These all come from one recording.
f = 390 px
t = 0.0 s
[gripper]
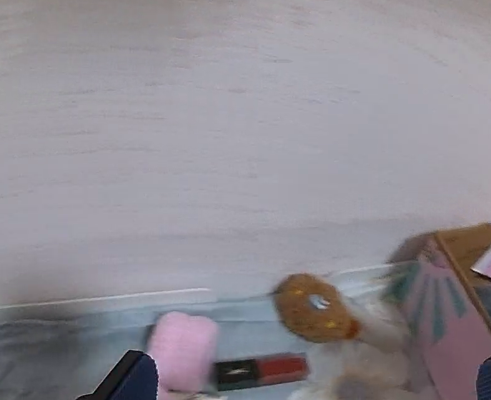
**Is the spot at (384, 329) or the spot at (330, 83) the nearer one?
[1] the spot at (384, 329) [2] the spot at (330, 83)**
2

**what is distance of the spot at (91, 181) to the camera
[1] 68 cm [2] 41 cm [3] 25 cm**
3

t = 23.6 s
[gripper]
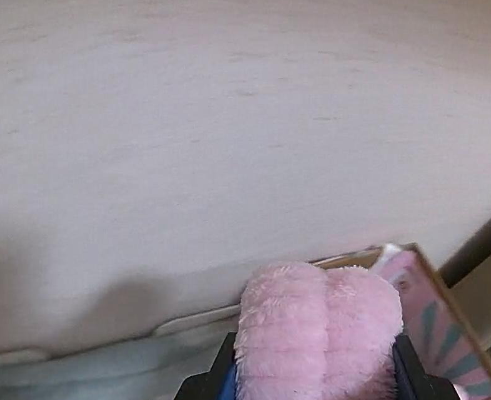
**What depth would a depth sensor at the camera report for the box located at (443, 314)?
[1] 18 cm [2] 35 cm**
2

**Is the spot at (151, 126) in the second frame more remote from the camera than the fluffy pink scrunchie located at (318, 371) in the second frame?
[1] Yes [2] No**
1

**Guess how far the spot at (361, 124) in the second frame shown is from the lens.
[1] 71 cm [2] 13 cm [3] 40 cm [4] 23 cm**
4

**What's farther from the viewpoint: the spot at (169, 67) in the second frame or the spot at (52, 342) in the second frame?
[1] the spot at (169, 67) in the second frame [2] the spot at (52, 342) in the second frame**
2

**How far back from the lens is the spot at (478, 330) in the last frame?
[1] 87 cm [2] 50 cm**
2

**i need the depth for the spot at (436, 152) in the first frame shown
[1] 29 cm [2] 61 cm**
1

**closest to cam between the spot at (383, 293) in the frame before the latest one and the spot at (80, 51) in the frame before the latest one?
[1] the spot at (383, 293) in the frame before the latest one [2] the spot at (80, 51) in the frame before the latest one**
2

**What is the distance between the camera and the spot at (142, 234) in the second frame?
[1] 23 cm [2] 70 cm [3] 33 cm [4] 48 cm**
1

